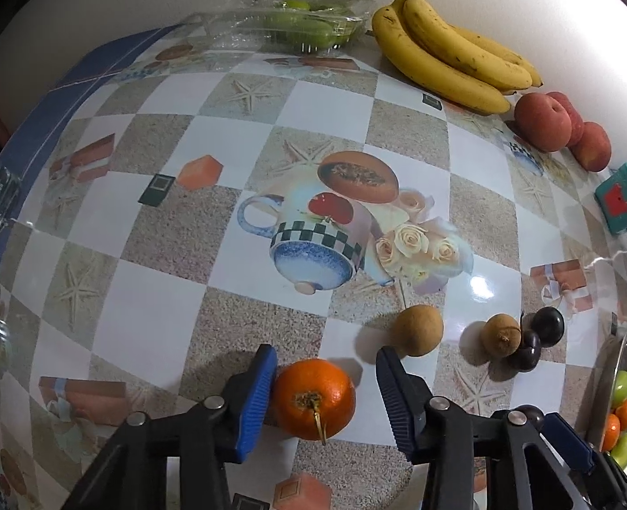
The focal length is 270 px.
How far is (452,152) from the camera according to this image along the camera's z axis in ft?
0.606

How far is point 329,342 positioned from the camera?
131 mm

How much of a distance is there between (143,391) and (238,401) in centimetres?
8.3

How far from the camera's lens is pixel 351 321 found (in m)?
0.136

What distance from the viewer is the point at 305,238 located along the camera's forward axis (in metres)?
0.150

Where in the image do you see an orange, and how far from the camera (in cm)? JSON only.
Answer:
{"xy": [314, 399], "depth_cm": 9.2}

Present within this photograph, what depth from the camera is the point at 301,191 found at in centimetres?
16.1

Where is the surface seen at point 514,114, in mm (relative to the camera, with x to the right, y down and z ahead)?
(229, -172, 220)

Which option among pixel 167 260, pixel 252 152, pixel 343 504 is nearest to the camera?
pixel 343 504

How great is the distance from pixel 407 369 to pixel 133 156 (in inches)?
9.29

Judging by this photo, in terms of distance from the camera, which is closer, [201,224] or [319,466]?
[319,466]

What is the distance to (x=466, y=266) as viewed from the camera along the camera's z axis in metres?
0.152

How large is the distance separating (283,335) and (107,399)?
0.116m

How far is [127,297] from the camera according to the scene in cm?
13.0

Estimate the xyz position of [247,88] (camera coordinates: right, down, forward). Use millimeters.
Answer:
(-56, -143, 194)

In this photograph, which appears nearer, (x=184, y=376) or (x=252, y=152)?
(x=184, y=376)

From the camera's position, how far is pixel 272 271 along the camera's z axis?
0.143m

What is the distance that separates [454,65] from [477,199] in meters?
0.151
